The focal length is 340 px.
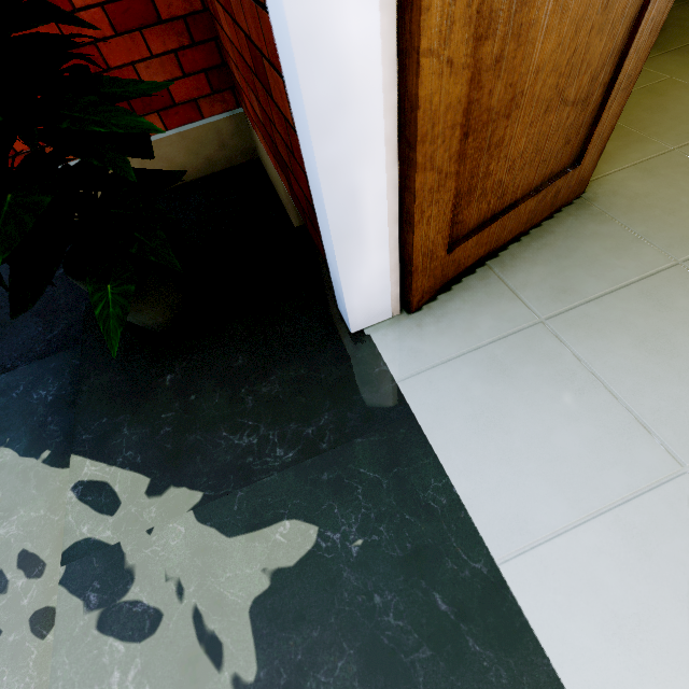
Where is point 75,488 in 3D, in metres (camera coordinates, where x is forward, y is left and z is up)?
(0.99, 0.78, -0.41)

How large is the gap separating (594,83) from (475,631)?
4.72 feet

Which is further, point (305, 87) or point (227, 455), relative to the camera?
point (227, 455)

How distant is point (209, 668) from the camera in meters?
0.73

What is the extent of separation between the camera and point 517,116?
2.88 feet

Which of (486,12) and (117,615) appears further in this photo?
(117,615)

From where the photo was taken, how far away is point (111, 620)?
80 cm

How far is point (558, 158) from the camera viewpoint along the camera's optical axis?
3.73 feet

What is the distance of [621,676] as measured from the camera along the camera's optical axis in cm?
64

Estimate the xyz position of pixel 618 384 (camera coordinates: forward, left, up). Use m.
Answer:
(0.94, -0.75, -0.11)

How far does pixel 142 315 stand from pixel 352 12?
3.29ft

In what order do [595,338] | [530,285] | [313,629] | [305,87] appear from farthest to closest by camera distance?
1. [530,285]
2. [595,338]
3. [313,629]
4. [305,87]

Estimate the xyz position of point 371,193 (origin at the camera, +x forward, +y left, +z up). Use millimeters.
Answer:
(789, -63, 346)

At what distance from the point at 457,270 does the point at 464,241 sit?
11cm

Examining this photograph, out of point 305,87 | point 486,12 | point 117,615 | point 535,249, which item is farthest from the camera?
point 535,249

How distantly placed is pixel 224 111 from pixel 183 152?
405 mm

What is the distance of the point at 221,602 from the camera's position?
79cm

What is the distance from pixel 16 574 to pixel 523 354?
5.59ft

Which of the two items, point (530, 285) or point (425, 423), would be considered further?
point (530, 285)

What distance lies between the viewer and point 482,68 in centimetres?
71

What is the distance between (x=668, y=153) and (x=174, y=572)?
92.1 inches

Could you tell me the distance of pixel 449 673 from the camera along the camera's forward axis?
675 millimetres

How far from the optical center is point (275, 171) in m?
1.94
